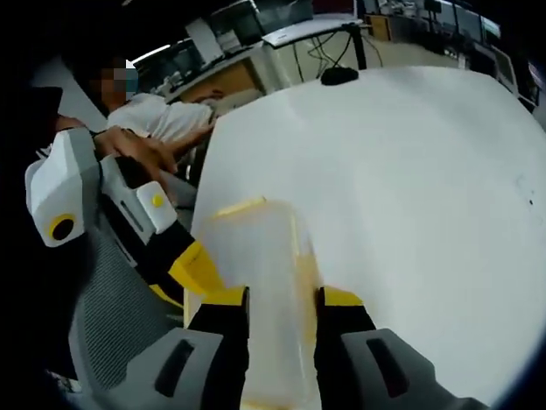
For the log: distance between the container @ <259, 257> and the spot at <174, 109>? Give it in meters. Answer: ~0.860 metres
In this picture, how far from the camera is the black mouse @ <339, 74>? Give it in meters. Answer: ~0.346 metres
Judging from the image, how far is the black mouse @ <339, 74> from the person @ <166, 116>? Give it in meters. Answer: ~0.731 metres
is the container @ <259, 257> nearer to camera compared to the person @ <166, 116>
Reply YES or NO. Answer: YES
